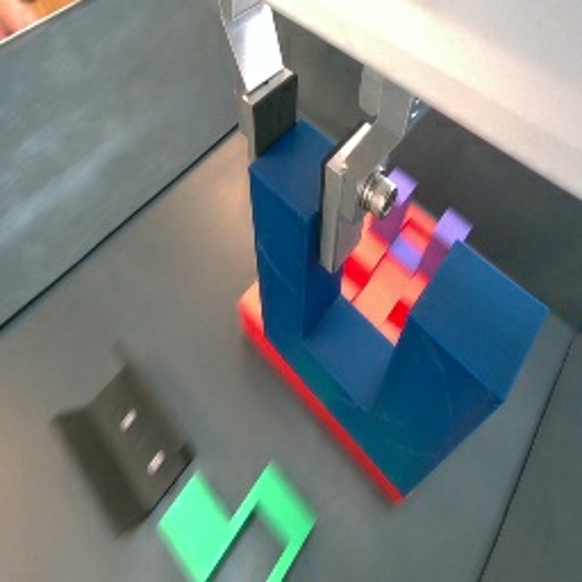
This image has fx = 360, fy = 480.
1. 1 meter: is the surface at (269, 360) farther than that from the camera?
Nope
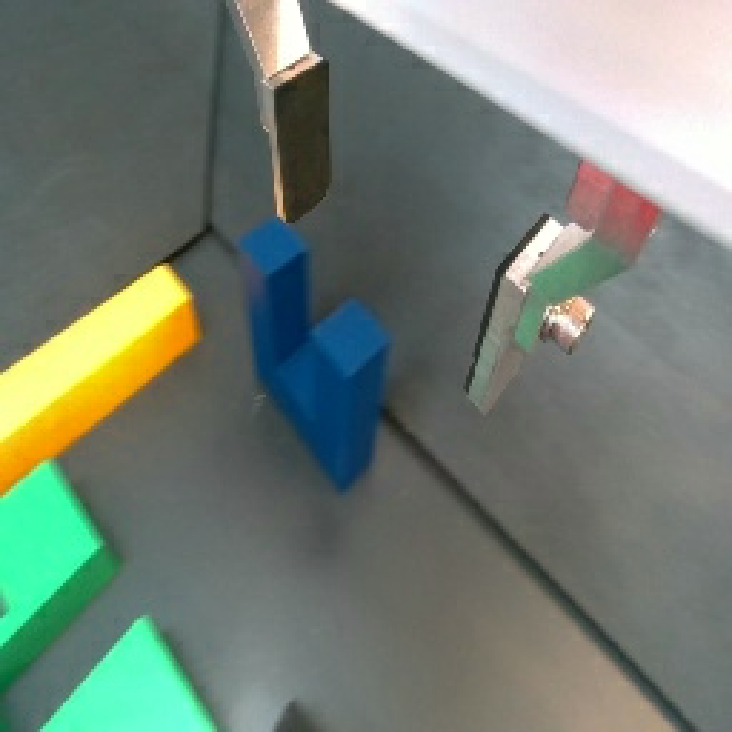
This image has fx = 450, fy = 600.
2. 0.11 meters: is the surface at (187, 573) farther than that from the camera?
Yep
